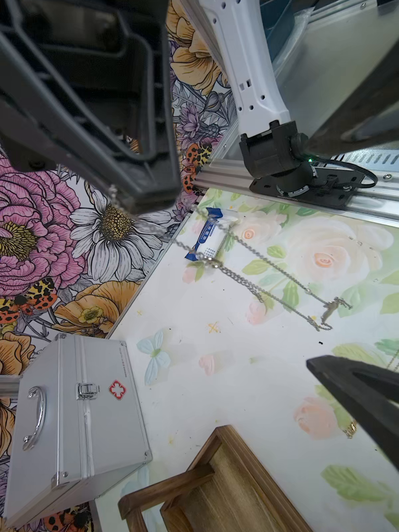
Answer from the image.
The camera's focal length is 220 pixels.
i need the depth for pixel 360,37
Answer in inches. 18.9
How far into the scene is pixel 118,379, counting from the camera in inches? 19.6
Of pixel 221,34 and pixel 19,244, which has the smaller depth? pixel 221,34
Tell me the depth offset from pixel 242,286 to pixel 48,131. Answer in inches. -14.9
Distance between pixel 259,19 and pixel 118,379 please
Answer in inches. 26.0
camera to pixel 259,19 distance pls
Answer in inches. 11.0
